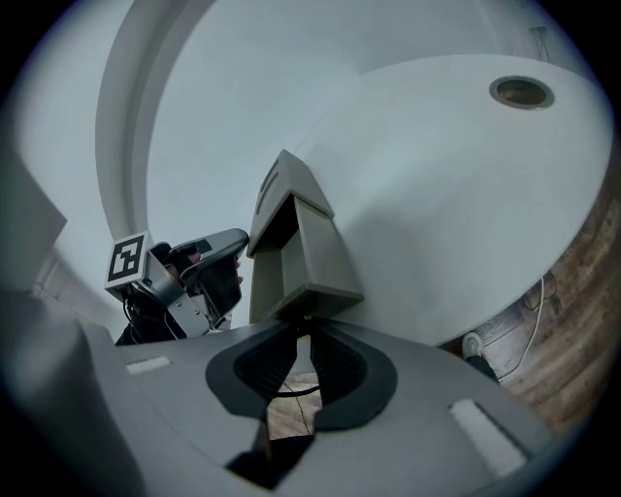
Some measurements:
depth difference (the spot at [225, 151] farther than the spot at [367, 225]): 31 cm.
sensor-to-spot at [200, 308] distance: 12 cm.
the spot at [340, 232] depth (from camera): 16 cm.
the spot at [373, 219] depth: 13 cm.
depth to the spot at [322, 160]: 27 cm.
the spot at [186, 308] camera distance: 11 cm.
